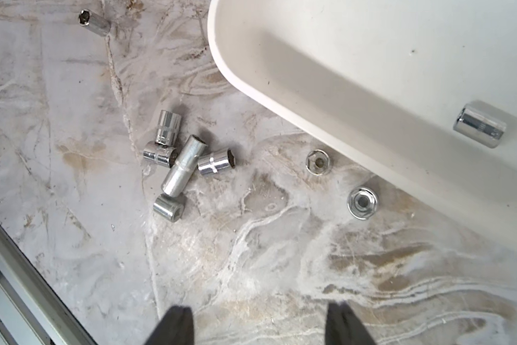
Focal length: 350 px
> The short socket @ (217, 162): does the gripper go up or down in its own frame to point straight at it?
Down
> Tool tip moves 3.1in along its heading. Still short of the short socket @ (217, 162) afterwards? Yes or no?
Yes
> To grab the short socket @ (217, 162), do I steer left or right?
left
